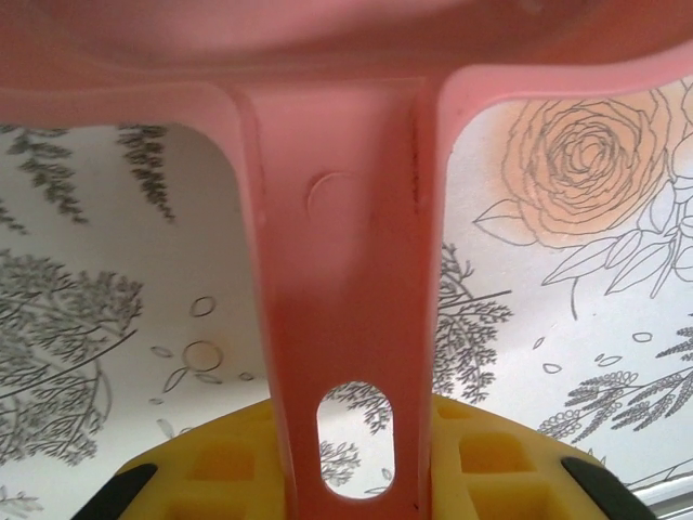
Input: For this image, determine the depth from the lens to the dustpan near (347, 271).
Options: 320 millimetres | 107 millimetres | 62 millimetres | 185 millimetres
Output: 62 millimetres
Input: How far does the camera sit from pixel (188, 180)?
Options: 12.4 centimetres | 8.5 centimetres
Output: 8.5 centimetres
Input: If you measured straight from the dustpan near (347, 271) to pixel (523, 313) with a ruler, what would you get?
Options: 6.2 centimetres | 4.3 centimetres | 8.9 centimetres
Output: 6.2 centimetres
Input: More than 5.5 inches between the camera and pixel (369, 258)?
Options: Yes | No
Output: No
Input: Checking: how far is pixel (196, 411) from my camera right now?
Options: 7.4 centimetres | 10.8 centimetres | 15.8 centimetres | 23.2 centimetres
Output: 10.8 centimetres
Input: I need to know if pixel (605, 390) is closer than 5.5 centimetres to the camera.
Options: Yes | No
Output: No
